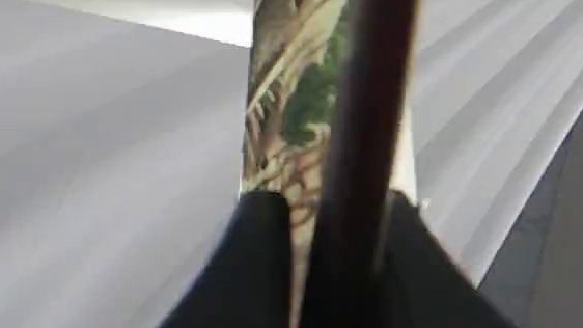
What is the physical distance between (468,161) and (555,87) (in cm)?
15.7

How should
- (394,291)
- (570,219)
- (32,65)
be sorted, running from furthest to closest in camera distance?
(570,219)
(32,65)
(394,291)

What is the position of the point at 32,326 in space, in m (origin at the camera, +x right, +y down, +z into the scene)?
(-0.341, 0.210, 1.285)

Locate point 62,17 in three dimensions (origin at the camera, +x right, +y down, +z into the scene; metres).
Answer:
(-0.289, -0.185, 1.170)

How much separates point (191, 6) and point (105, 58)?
932 millimetres

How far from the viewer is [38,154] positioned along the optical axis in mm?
1221

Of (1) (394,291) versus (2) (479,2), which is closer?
(1) (394,291)

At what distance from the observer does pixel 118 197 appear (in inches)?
49.92

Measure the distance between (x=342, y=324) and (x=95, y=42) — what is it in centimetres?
114.4

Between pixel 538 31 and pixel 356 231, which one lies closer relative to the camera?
pixel 356 231

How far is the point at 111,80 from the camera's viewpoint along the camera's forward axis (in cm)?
121.6

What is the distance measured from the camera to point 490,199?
1.328 metres

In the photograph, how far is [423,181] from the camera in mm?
1298

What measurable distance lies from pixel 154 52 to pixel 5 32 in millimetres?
186

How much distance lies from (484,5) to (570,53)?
14.7cm

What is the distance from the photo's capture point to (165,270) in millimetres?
1314

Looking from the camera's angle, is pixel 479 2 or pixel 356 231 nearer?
pixel 356 231

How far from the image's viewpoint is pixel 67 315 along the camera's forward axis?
1295mm

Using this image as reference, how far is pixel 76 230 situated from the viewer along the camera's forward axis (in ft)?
4.155

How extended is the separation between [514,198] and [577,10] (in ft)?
0.906

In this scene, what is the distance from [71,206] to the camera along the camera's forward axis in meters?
1.254

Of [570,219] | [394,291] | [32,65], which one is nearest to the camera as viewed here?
[394,291]

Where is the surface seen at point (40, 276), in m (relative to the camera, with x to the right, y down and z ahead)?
(-0.329, 0.145, 1.270)
